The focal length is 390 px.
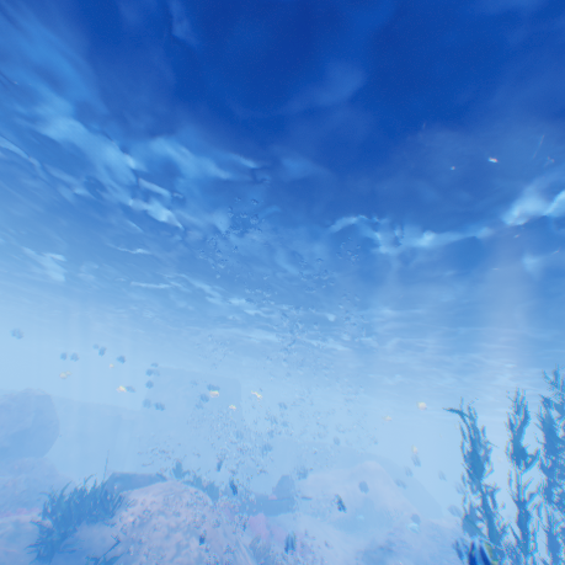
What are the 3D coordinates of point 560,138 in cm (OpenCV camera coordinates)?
(588, -312, 886)

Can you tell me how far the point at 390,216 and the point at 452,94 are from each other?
15.7ft

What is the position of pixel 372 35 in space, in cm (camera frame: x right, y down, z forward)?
(161, -450, 699)

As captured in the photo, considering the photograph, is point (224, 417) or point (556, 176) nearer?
point (556, 176)

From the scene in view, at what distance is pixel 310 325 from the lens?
25.4 m

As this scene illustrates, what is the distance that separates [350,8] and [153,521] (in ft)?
49.0

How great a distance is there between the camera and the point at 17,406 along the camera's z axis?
22.4 metres

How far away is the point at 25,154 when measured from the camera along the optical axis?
11.8m

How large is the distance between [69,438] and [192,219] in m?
30.8

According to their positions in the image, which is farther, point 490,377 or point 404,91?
point 490,377

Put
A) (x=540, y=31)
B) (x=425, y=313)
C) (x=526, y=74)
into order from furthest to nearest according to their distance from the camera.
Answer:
(x=425, y=313) → (x=526, y=74) → (x=540, y=31)

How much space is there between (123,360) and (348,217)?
1363 centimetres

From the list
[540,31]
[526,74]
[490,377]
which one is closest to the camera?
[540,31]

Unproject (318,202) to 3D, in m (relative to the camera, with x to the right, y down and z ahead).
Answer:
(1.06, -2.54, 12.30)

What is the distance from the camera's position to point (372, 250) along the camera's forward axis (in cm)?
1483

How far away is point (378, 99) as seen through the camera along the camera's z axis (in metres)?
8.33

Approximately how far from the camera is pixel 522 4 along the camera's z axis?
249 inches

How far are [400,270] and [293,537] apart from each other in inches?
384

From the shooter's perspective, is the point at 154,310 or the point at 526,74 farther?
the point at 154,310

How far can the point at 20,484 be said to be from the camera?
669 inches

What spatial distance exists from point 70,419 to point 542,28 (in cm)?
4183

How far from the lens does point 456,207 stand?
11.7m

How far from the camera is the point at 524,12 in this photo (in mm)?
6441
